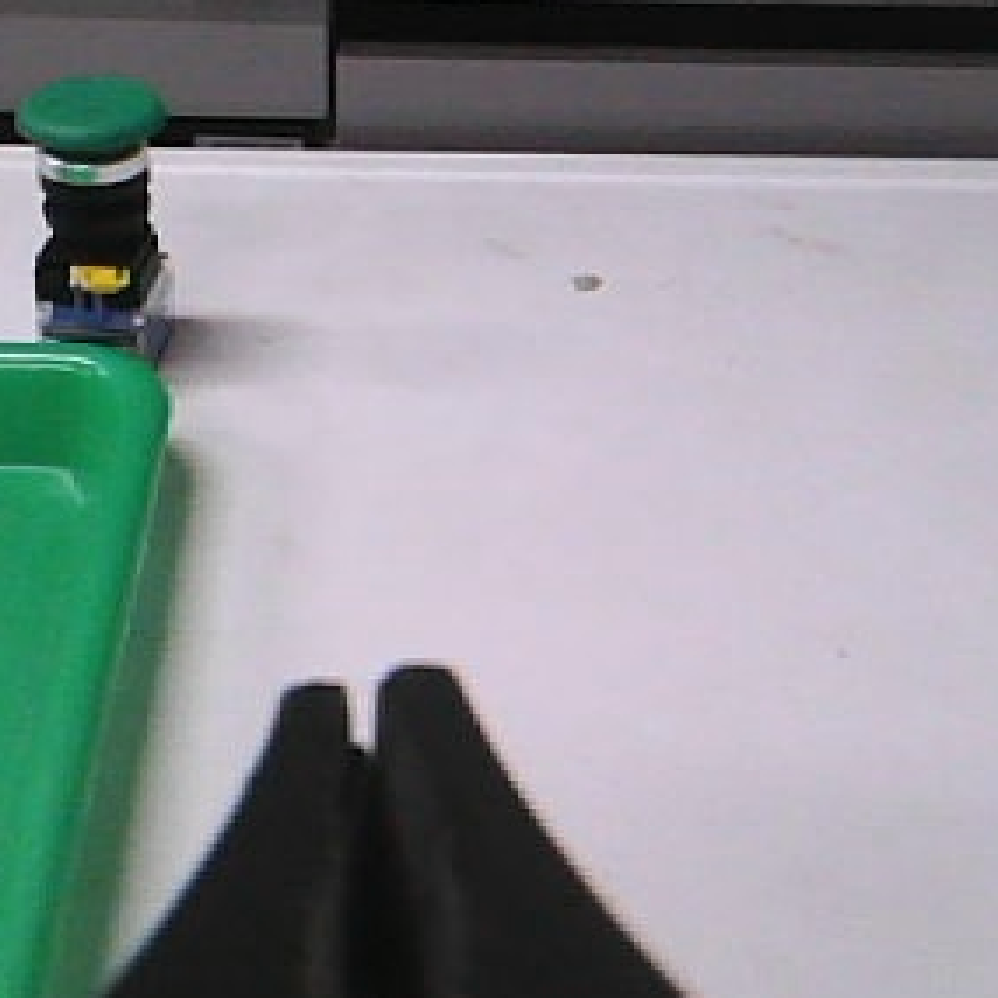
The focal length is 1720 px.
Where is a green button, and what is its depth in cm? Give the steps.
Pixel: (92, 113)
Edge pixels: (19, 115), (166, 115)
Apparent span = 166 - 19 = 147 px
True span: about 3.7 cm
Depth = focal length * true span / apparent span = 1720 * 3.7 / 147 = 43.3 cm
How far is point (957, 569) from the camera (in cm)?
40.4
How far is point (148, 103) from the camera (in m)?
0.445
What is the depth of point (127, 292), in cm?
45.3
